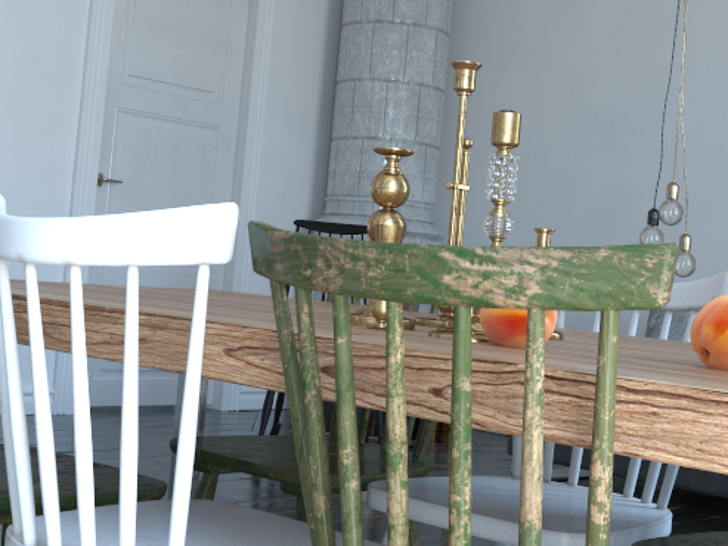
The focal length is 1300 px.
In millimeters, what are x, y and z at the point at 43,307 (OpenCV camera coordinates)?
(-399, 43, 1618)

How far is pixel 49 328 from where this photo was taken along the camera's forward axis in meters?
1.61

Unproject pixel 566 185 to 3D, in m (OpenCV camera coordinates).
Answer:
(1.05, -0.46, 6.77)

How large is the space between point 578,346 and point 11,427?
2.43 feet

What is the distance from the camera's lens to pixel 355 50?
22.9 ft

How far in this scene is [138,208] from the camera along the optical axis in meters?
6.46

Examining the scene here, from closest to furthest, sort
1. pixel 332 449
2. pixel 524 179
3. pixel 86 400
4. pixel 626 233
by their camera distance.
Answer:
pixel 86 400
pixel 332 449
pixel 626 233
pixel 524 179

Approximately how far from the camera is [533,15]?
22.8 ft

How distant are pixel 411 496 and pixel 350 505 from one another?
907mm

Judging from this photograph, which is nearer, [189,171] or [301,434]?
[301,434]

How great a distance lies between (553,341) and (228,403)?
17.0 ft

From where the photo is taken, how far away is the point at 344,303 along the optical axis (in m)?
1.15

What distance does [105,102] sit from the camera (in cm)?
627

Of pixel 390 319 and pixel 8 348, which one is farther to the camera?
pixel 8 348

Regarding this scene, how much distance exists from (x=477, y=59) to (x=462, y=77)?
5.32 m

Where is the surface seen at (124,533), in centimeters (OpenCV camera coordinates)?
(-25, 27, 138)

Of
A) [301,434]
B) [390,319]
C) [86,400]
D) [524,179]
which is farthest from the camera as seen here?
[524,179]

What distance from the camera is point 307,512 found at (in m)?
1.28

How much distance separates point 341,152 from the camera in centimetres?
700

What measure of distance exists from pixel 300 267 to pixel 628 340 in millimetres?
995

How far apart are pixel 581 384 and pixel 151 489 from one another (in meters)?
0.98

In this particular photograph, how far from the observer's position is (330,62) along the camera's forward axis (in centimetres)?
732
